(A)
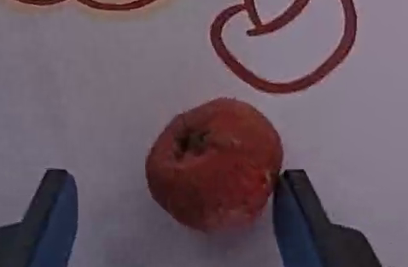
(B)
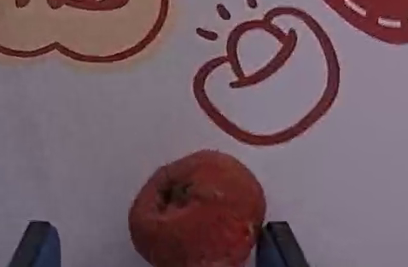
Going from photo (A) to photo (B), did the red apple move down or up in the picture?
down
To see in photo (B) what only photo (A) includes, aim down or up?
down
